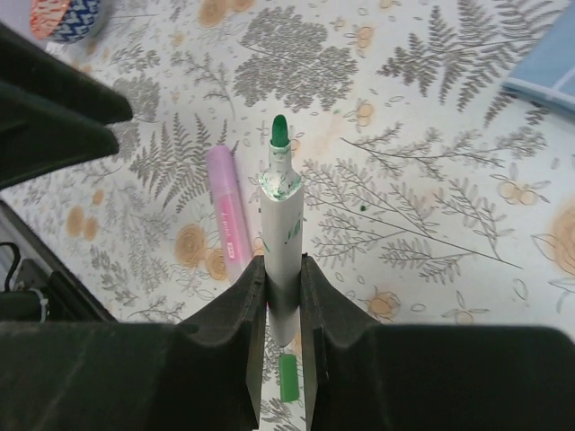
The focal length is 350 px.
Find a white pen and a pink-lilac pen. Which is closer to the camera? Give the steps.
White pen: at (280, 181), depth ≈ 9.2 cm
Pink-lilac pen: at (222, 175), depth ≈ 29.2 cm
Depths: 9.2 < 29.2
Closer: white pen
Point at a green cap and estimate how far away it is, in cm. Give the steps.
Position in the image: (288, 368)
Opposite edges: (288, 353), (290, 401)
Apparent size = √((290 − 288)² + (401 − 353)²) = 48 px
Actual size ≈ 3.2 cm
Distance = focal length × actual size / apparent size = 350 × 3.2 / 48 = 23.3 cm
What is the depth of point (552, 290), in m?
0.179
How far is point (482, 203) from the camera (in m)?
0.201
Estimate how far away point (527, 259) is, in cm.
18.7
